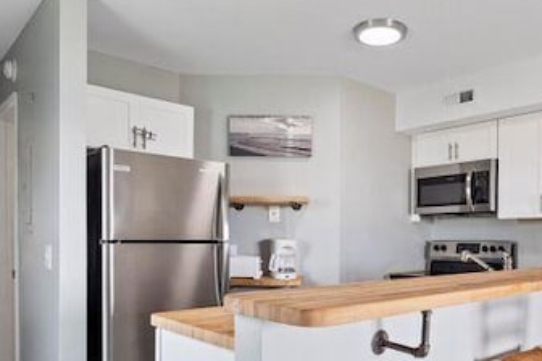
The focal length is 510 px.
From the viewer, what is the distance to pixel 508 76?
3395 millimetres

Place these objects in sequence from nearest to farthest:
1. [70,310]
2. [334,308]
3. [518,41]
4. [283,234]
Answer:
[334,308] < [70,310] < [518,41] < [283,234]

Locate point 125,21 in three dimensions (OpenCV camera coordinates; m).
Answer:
(-0.79, -0.86, 3.13)

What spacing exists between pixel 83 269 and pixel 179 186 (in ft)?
2.27

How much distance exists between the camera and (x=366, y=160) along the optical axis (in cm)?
397

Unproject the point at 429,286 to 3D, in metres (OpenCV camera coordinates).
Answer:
(0.46, 0.30, 1.39)

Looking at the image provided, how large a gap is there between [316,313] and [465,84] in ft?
10.4

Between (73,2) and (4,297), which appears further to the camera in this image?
(4,297)

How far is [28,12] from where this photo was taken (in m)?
3.10

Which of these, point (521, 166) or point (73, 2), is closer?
point (73, 2)

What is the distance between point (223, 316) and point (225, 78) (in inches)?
103

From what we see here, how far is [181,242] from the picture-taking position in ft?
9.73

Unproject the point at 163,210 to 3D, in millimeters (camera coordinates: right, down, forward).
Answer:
(-574, 176, 2925)

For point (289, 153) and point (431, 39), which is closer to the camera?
point (431, 39)

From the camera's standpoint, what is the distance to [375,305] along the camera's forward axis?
1.06m

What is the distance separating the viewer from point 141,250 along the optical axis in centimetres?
282

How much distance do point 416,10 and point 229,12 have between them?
1.00 m

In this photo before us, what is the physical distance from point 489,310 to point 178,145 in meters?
2.37

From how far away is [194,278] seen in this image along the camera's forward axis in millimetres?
2979

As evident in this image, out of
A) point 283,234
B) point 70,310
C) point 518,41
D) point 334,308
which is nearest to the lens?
point 334,308

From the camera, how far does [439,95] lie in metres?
3.87

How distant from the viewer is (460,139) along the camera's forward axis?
12.8 feet

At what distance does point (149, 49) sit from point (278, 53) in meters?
0.81
